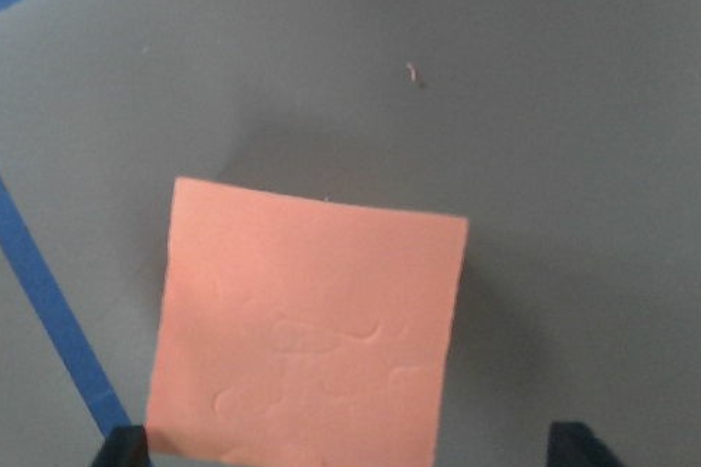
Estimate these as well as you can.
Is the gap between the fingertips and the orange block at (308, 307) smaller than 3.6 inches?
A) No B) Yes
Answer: B)
